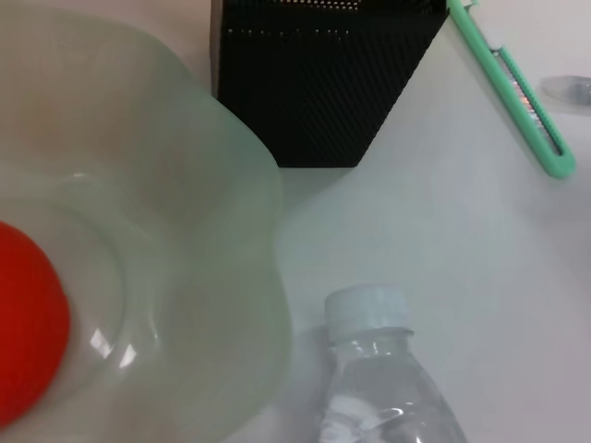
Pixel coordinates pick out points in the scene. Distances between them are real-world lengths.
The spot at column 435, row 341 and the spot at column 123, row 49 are 18.2 cm apart.
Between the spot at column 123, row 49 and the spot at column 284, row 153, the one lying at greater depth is the spot at column 284, row 153.
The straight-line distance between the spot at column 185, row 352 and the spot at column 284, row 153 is 9.8 cm.
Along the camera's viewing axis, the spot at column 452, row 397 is 24.8 cm out.
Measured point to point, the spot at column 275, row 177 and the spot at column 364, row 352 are 7.4 cm apart.
